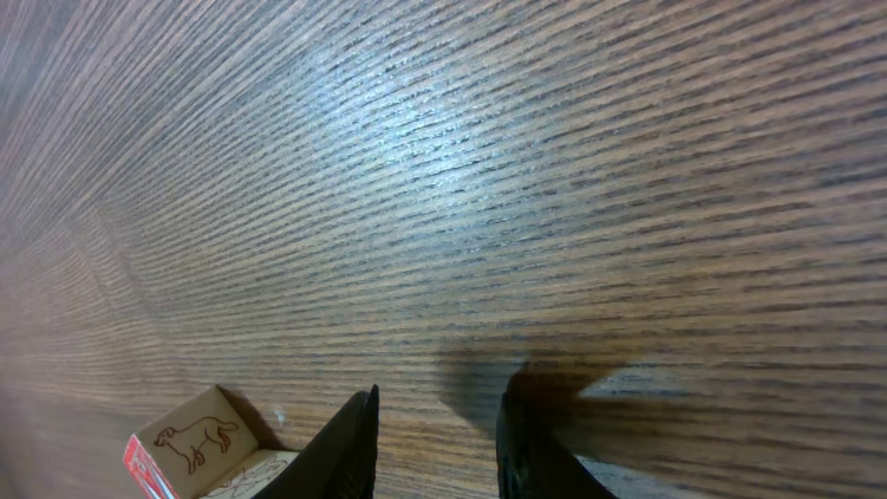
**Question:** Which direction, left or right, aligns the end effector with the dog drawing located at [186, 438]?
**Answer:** Left

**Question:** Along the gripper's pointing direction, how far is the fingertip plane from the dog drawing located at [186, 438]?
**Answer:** 3.7 cm

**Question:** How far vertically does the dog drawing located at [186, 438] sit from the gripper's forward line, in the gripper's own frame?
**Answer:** Down by 4.9 cm

